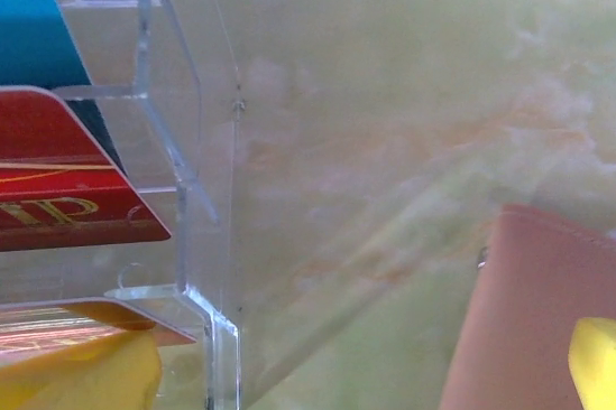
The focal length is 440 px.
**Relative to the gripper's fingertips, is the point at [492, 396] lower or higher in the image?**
lower

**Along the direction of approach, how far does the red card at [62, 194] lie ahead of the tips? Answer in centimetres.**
0.9

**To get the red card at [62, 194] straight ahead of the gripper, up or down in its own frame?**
up

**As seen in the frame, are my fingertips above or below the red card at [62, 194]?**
below

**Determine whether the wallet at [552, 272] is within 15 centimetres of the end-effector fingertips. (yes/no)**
yes

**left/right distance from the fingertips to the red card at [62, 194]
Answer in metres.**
0.062 left

